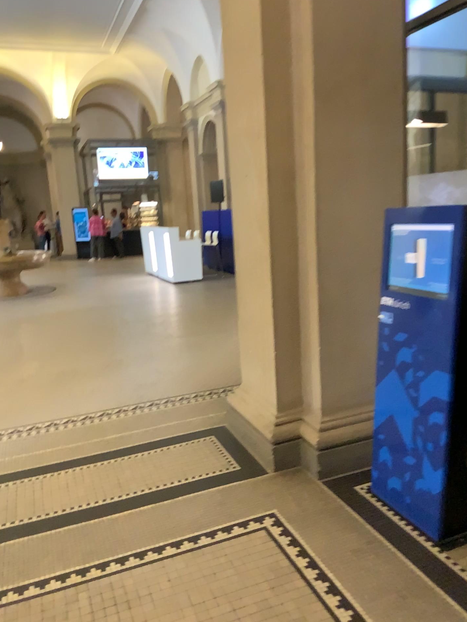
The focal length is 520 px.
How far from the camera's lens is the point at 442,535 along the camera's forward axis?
2184mm

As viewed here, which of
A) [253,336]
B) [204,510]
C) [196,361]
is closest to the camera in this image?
[204,510]

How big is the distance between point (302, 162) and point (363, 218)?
450 millimetres

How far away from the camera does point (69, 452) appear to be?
10.7 feet

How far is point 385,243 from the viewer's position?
2.42 meters

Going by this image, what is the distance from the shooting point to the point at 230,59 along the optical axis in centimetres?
286

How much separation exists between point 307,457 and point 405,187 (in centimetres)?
160

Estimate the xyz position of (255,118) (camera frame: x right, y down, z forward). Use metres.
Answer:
(0.12, -1.03, 2.78)

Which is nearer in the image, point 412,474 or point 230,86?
point 412,474

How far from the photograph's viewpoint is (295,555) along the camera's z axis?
2177 mm

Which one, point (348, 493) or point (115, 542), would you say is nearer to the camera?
point (115, 542)

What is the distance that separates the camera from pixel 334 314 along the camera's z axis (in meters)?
2.80

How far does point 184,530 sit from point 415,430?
113 cm

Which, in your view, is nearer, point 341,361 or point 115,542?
point 115,542

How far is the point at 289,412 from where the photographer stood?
9.58ft

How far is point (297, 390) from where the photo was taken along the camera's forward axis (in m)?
2.92

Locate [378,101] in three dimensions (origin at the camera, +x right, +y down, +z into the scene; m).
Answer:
(0.75, -1.08, 2.67)

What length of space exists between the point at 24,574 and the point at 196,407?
1852mm

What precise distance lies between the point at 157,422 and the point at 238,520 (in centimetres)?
134

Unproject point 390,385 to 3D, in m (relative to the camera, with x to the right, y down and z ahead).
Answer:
(0.74, 0.35, 2.45)

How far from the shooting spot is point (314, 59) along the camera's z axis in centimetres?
250

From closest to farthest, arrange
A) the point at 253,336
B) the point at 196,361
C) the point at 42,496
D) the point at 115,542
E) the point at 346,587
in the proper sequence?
the point at 346,587 → the point at 115,542 → the point at 42,496 → the point at 253,336 → the point at 196,361

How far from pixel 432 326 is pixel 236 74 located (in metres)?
1.73
